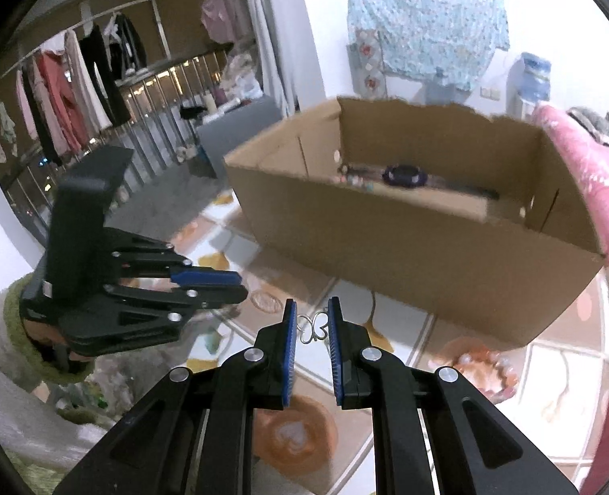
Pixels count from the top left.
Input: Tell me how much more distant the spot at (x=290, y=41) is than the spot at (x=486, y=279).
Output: Along the optical axis, the spot at (x=290, y=41) is offset behind the spot at (x=486, y=279) by 1.23 meters.
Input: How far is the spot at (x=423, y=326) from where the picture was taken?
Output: The distance between the lens and the spot at (x=423, y=326) is 0.18 meters.
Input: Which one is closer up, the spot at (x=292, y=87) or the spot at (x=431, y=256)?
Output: Between the spot at (x=292, y=87) and the spot at (x=431, y=256), the lens is nearest to the spot at (x=431, y=256).
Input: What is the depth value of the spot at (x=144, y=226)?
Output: From the look of it, the spot at (x=144, y=226) is 1.47 meters from the camera.
